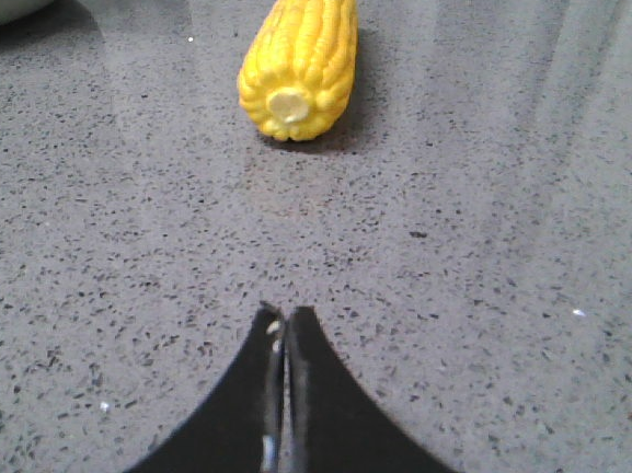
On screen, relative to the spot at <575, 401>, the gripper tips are higher.
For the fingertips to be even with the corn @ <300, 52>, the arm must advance 13 centimetres.
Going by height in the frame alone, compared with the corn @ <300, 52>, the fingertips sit lower.
